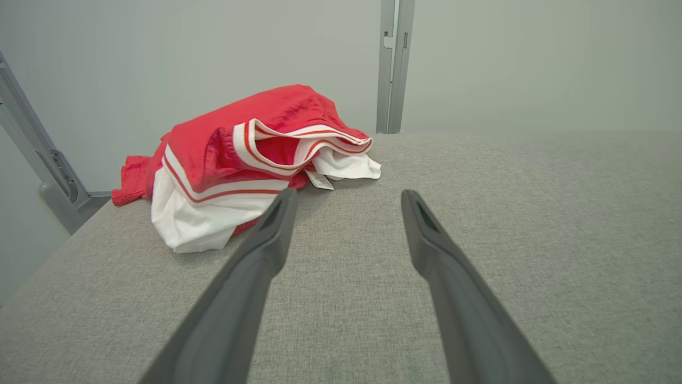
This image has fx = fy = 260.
Question: The spot at column 127, row 82 to the spot at column 392, row 71, how far, in centimeters? Tell me briefly.
Answer: Looks like 72.7 centimetres.

Question: Estimate the true distance between the spot at column 176, row 232 and the spot at column 82, row 143. In centimeters, please. Answer in a sentence.
Answer: It's about 90.9 centimetres.

Question: The spot at column 494, row 98 is how far from the camera, in centimeters? Tell me briefly.
Answer: Close to 73.2 centimetres.

